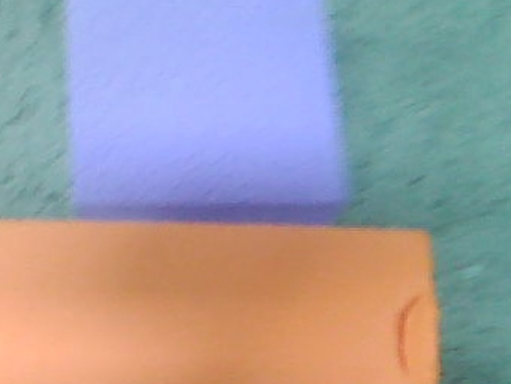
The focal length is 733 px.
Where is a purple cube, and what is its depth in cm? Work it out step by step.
Pixel: (201, 93)
Opposite edges: (68, 98), (337, 98)
Span in the image = 337 - 68 = 269 px
Real span ~ 6.1 cm
Distance from the camera = focal length * real span / span in the image = 733 * 6.1 / 269 = 16.6 cm
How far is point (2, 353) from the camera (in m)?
0.090
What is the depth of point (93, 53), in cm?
16.9
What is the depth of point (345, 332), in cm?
9.1
